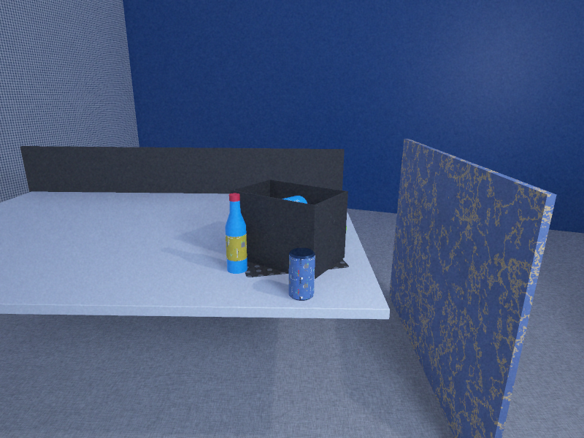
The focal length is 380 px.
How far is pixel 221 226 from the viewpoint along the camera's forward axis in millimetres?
1522

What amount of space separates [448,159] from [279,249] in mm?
723

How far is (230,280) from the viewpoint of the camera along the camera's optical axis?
1.077 m

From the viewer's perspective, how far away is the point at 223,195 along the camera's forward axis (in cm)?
200.5

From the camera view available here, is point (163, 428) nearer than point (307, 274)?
No

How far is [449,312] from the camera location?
135.8 cm

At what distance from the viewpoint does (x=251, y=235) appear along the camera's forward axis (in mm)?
1168

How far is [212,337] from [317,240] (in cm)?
102.9

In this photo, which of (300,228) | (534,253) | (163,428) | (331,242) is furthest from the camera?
(163,428)

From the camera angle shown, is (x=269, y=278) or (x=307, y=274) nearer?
(x=307, y=274)

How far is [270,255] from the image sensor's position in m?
1.146

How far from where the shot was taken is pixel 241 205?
1.161 m

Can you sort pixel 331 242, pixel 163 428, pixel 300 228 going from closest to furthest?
pixel 300 228 → pixel 331 242 → pixel 163 428

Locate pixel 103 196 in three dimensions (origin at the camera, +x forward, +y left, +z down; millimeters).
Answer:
(1957, 965, -114)

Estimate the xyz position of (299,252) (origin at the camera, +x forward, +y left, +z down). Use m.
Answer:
(0.962, -0.019, 0.084)

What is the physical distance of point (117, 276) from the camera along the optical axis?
109.7 centimetres

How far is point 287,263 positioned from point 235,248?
0.157 m

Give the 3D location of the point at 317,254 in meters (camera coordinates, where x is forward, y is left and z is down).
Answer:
(1.073, -0.071, 0.099)

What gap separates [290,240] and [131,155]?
50.46 inches

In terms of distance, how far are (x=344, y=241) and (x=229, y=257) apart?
364mm

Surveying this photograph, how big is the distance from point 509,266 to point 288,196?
679 mm

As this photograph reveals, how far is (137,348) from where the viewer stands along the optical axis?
5.729 ft
